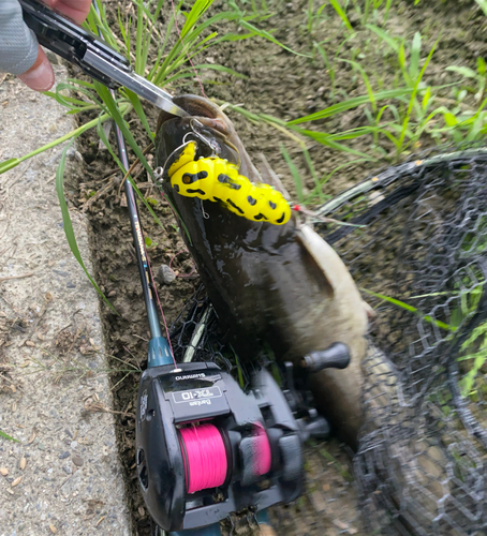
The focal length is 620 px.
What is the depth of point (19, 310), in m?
0.38
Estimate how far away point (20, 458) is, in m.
0.34
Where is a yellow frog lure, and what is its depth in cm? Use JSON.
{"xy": [226, 188], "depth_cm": 32.2}
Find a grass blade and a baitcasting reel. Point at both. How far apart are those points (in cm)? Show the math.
Grass blade: at (69, 223), depth: about 34.8 cm
Baitcasting reel: at (222, 440), depth: about 28.8 cm
Difference across the image: about 13.7 cm
Depth difference = 34.8 - 28.8 = 6.0 cm
Distance = sqrt(difference across the image^2 + depth difference^2) = sqrt(13.7^2 + 6.0^2) = 15.0 cm
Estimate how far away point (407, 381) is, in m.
0.32
